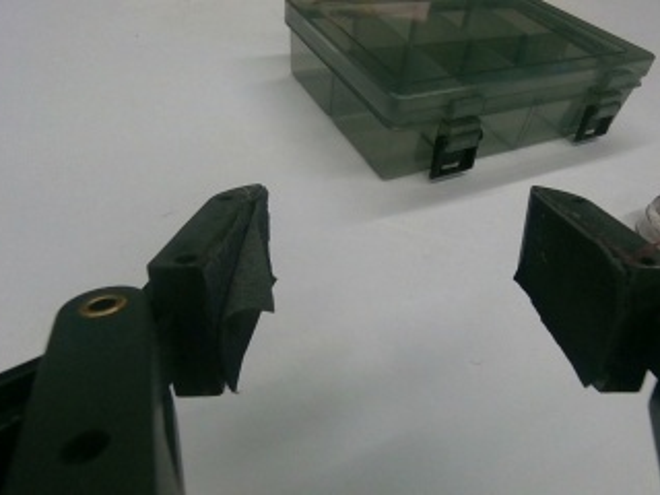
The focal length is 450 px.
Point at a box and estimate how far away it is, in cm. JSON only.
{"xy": [450, 81], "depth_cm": 21.7}
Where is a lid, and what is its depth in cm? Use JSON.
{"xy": [510, 38], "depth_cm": 29.9}
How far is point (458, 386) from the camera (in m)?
0.159
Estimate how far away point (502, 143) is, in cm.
26.2
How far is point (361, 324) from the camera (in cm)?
17.1
